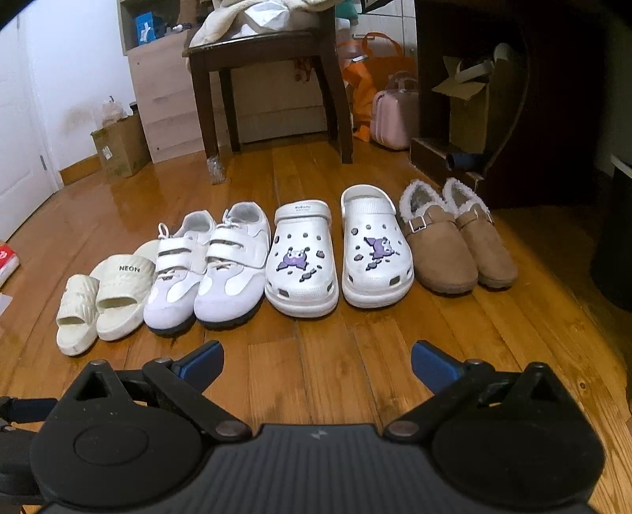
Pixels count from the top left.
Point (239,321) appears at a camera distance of 392 mm.
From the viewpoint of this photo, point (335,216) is 616 mm away.
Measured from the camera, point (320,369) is 338 mm away.
